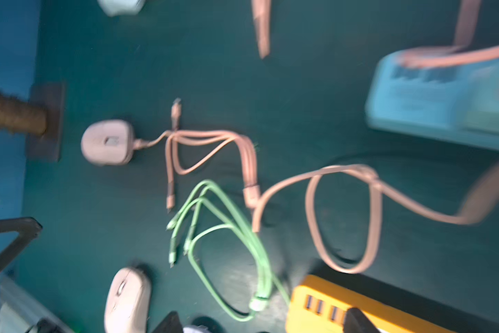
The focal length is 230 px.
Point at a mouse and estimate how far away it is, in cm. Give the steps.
Position in the image: (127, 306)
Edge pixels: (106, 305), (147, 311)
Apparent size = √((147 − 106)² + (311 − 305)²) = 41 px
Physical size ≈ 5.8 cm
Distance = focal length × physical size / apparent size = 230 × 5.8 / 41 = 32.5 cm
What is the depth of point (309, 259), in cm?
24.0
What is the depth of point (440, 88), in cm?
17.2
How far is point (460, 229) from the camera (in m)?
0.188
